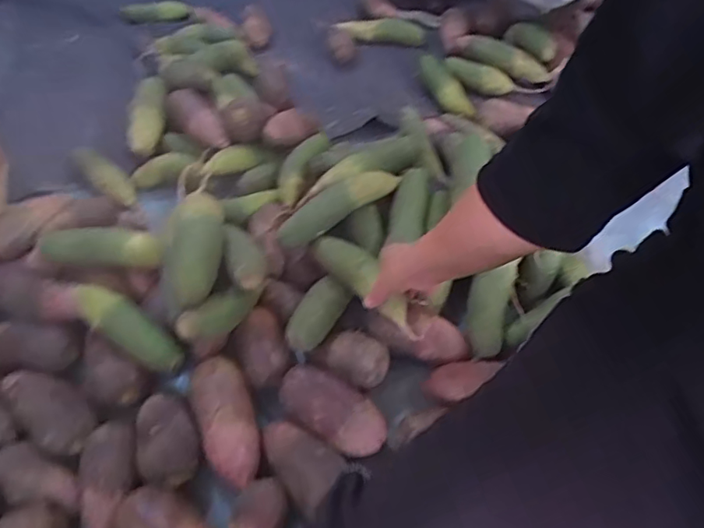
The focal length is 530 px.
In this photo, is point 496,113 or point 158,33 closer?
point 496,113

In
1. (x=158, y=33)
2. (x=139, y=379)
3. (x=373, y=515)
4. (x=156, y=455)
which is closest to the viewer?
(x=373, y=515)

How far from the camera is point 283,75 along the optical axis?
49.30 inches

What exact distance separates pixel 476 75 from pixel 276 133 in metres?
0.500

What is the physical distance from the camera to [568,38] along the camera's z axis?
1188 millimetres

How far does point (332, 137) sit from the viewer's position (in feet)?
3.640

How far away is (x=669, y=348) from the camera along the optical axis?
1.080ft

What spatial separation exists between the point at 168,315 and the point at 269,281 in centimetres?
15.7

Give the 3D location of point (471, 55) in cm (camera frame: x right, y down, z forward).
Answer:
(27.7, -48.2, 123.2)

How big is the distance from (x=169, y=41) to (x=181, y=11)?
0.171m

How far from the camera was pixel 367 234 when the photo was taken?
82.8 centimetres

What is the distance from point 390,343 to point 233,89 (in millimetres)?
676

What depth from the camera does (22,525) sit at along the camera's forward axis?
590 mm

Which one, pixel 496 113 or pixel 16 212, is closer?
pixel 16 212

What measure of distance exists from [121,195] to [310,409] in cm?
60.0

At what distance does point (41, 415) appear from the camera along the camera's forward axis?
65.5cm

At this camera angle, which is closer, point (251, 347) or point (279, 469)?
point (279, 469)

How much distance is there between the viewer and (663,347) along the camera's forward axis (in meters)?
0.330

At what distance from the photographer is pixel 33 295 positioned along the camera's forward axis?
2.550 feet

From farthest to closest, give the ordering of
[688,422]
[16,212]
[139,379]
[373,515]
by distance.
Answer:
[16,212]
[139,379]
[688,422]
[373,515]

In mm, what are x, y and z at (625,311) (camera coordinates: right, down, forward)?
(182, 31, 352)

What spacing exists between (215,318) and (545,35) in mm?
981

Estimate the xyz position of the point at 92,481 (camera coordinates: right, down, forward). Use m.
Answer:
(-0.301, 0.252, 0.624)
